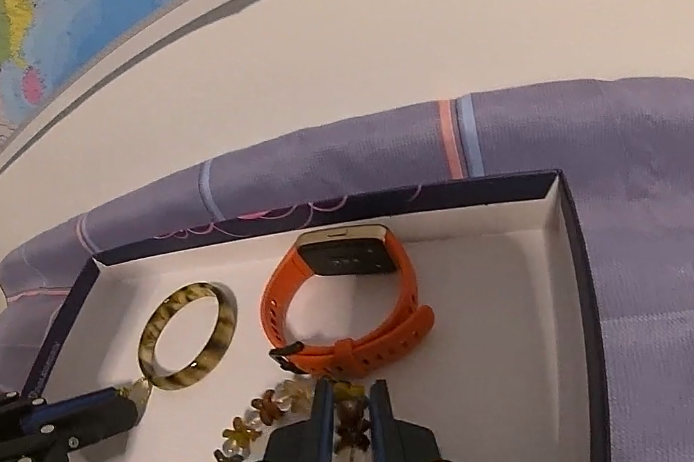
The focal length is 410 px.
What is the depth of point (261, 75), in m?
0.218
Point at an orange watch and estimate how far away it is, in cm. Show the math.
Pixel: (367, 249)
Opposite edges: (266, 335), (413, 269)
Apparent size = sqrt((413 - 266)^2 + (335 - 269)^2) = 161 px
Actual size ≈ 6.6 cm
Depth = focal length * actual size / apparent size = 410 * 6.6 / 161 = 16.8 cm
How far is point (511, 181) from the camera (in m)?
0.147
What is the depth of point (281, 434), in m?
0.097
